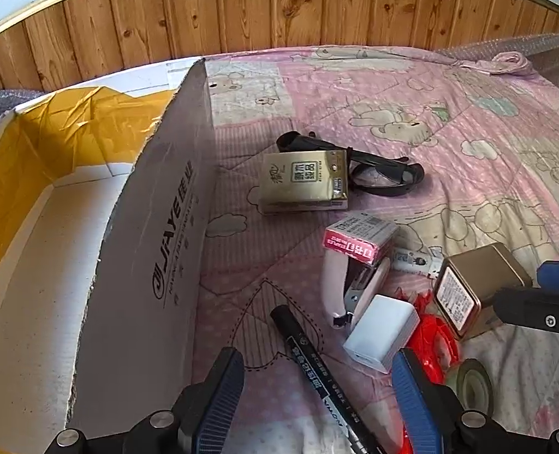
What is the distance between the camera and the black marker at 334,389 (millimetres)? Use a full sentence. The black marker at 334,389 has a depth from the camera of 178mm.
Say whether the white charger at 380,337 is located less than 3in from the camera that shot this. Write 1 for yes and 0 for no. 0
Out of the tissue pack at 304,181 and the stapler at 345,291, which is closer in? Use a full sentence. Between the tissue pack at 304,181 and the stapler at 345,291, the one closer to the camera is the stapler.
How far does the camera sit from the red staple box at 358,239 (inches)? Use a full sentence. The camera sees the red staple box at 358,239 at a depth of 8.3in.
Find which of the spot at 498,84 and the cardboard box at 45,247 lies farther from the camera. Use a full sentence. Depth comparison of the spot at 498,84 and the cardboard box at 45,247: the farther is the spot at 498,84.
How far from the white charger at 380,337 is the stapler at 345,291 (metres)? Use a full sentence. A straight line from the stapler at 345,291 to the white charger at 380,337 would be 0.042m long.
